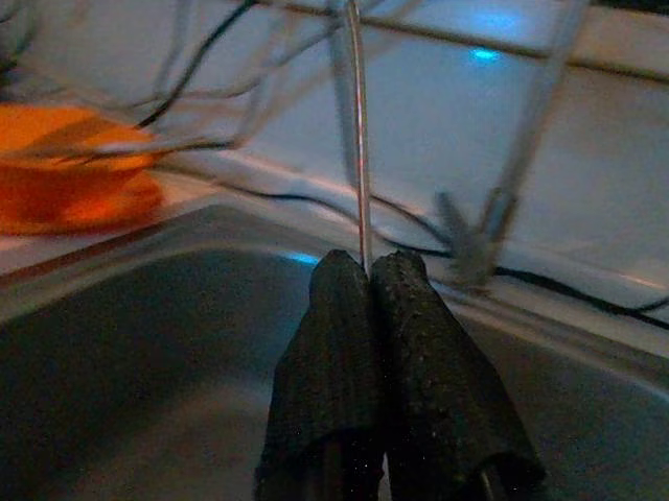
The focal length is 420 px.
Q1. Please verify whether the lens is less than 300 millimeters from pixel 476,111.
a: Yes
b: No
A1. b

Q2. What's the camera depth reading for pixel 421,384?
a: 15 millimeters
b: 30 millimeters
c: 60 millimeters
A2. c

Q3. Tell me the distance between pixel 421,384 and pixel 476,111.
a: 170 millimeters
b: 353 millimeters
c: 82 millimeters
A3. b

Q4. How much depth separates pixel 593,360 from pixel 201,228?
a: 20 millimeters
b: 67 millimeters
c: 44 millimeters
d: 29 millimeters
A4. b

